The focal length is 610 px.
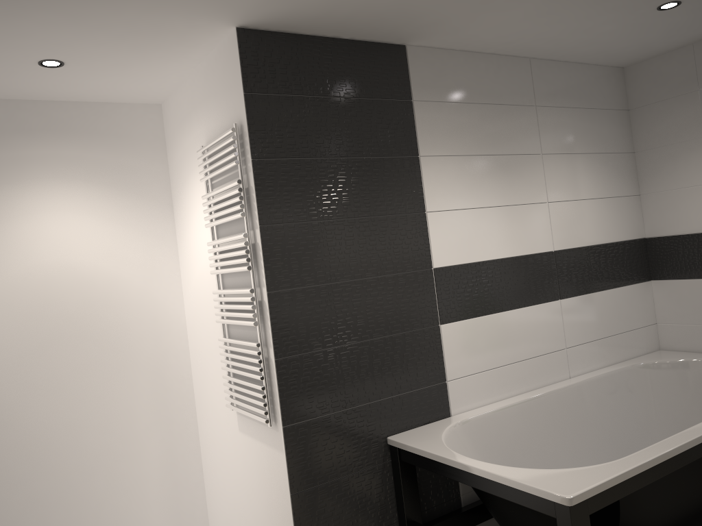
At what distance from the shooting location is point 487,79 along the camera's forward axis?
3298 mm

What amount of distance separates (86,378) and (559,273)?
8.73ft

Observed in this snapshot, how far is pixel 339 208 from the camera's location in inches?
108

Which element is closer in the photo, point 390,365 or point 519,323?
point 390,365

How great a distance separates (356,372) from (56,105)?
2140mm

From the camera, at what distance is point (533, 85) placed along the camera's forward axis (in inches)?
138

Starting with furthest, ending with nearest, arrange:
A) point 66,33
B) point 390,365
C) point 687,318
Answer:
point 687,318 > point 390,365 > point 66,33

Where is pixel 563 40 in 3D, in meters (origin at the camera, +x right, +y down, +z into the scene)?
(1.14, -1.09, 3.25)

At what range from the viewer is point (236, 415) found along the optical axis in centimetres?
296

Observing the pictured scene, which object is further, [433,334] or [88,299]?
[88,299]

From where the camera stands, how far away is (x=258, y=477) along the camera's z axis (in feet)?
9.15

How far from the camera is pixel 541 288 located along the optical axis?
339cm

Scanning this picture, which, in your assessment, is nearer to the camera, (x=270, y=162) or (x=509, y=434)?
(x=270, y=162)

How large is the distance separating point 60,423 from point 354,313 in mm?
1688

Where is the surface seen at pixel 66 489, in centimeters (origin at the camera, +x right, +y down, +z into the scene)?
(-147, 127, 313)

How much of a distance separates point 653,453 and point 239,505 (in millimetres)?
1933

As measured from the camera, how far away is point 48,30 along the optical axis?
237 centimetres

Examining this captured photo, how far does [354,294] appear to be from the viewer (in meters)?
2.74

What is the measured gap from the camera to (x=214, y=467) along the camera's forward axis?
332 centimetres

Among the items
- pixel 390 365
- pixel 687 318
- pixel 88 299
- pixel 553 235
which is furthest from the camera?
pixel 687 318

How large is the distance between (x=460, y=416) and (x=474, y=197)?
1.11 metres

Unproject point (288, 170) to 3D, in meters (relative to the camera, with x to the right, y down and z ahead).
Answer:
(-0.27, -0.31, 2.62)

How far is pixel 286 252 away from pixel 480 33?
1.47 meters
